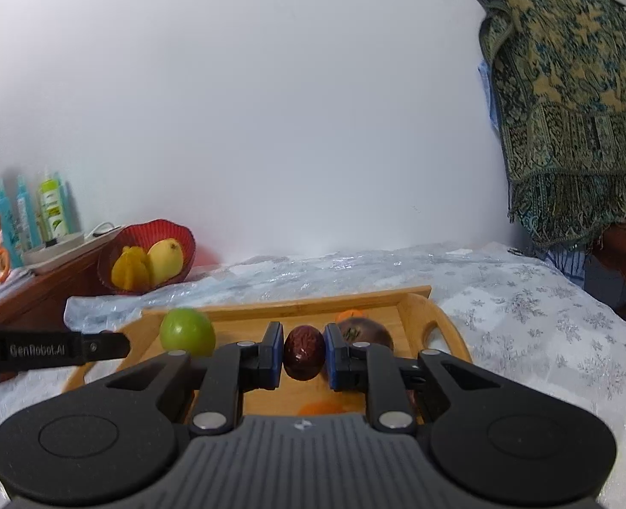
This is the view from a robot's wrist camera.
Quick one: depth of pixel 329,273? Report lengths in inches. 20.6
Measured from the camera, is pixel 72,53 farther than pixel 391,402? yes
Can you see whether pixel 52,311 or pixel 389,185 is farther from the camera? pixel 389,185
